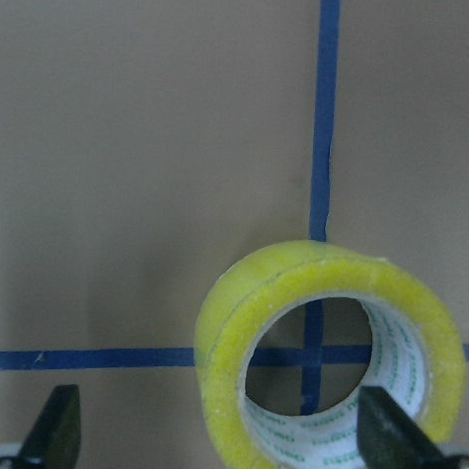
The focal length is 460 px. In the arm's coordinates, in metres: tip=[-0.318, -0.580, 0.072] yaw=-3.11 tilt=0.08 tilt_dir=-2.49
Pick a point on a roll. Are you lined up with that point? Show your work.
Roll: pixel (417, 360)
Spot straight below the gripper: (205, 369)
Gap right in the picture ≈ 0.095 m
Gap up in the picture ≈ -0.004 m
Picture right, in the arm's axes = (cos(yaw), sin(yaw)) = (cos(-3.11), sin(-3.11)) = (-1.000, -0.032)
Picture up, in the arm's axes = (-sin(yaw), cos(yaw)) = (0.032, -1.000)
Move = gap right · picture right + gap up · picture up = 0.095 · (-1.000, -0.032) + (-0.004) · (0.032, -1.000) = (-0.095, 0.001) m
New position = tip + move = (-0.318, -0.580) + (-0.095, 0.001) = (-0.413, -0.579) m
Length of the move = √((-0.095)² + 0.001²) = 0.095 m
Lined up (within 0.02 m)? 0.095 ≥ 0.02, so no
